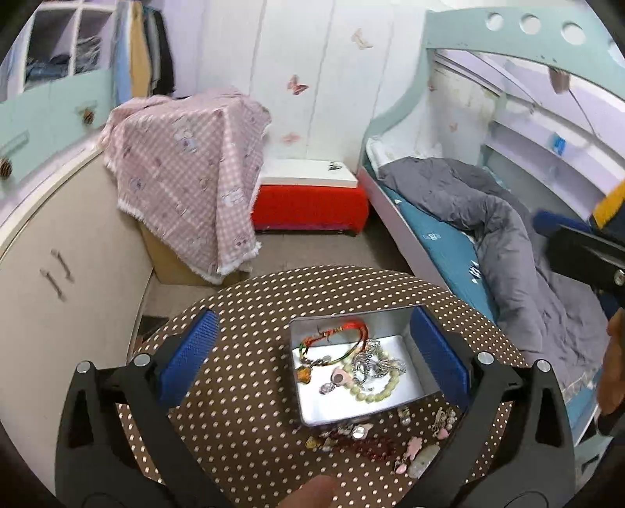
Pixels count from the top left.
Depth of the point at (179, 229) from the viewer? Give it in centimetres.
83.7 centimetres

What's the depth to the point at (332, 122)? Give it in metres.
1.405 metres

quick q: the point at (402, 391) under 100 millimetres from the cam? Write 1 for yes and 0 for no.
0

